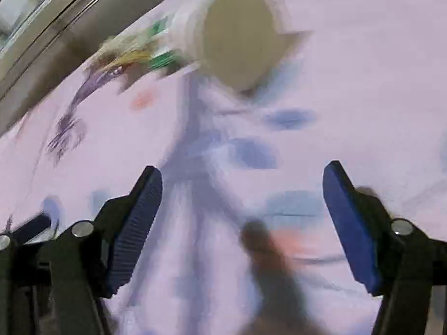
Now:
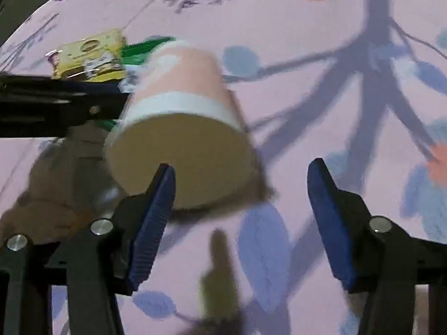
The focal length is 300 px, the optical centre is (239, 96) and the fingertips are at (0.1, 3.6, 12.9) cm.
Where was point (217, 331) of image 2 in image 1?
out of view
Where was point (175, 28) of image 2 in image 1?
[58, 183]
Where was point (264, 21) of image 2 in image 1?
[109, 152]
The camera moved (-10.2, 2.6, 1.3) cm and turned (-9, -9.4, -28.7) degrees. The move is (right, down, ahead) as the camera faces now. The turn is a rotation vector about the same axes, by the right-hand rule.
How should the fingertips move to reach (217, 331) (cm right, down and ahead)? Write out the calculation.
In image 1: out of view, so can't triangulate
Depth by eye ≈ 11.0 cm
Right of the camera ≈ -1.1 cm
Down from the camera ≈ 11.2 cm
Offset = (right, down, depth) - fingertips = (-1.1, 11.2, 11.0) - (0.1, 3.6, 12.9) = (-1.2, 7.6, -1.9) cm
Is that point where the fingertips would close? no
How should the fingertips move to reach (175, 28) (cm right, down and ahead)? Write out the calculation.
In image 1: (58, 183)
Lens distortion: too large to triangulate
Depth by eye ≈ 30.5 cm
Right of the camera ≈ -6.7 cm
Down from the camera ≈ -7.2 cm
Offset = (right, down, depth) - fingertips = (-6.7, -7.2, 30.5) - (0.1, 3.6, 12.9) = (-6.8, -10.8, 17.6) cm
Is that point where the fingertips would close? no
